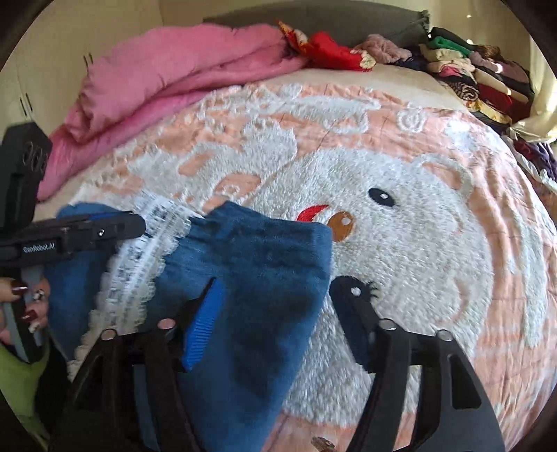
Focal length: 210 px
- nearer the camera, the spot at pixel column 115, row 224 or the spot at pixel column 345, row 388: spot at pixel column 345, row 388
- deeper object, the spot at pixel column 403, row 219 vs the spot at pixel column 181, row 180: spot at pixel column 181, row 180
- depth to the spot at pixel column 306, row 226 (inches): 6
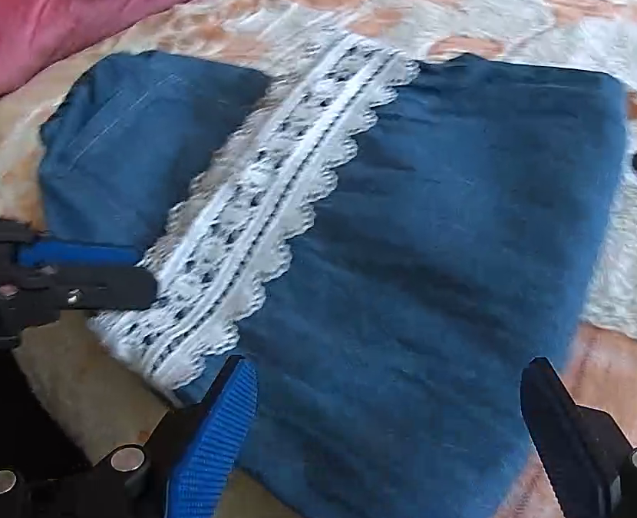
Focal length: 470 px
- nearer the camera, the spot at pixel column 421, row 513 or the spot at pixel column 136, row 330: spot at pixel column 421, row 513
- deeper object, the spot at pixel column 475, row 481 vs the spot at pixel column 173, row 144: spot at pixel column 173, row 144
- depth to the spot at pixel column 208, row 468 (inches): 3
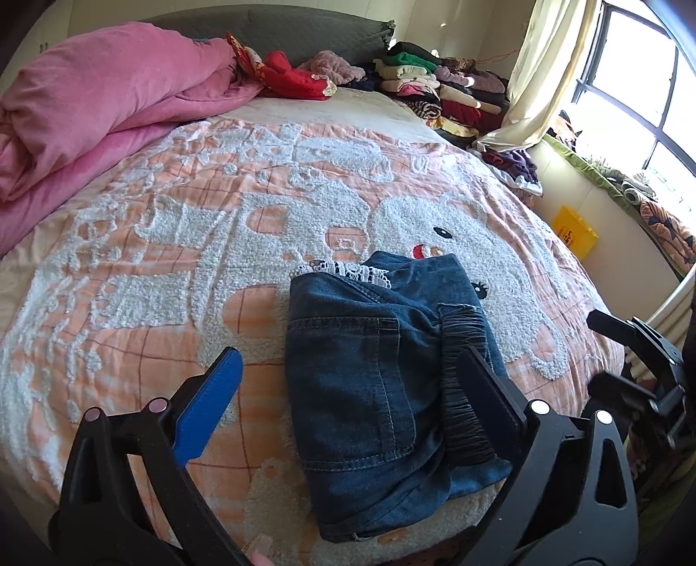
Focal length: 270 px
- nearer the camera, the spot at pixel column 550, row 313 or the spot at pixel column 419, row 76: spot at pixel column 550, row 313
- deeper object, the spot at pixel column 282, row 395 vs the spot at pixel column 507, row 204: spot at pixel column 507, row 204
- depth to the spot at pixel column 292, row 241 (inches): 11
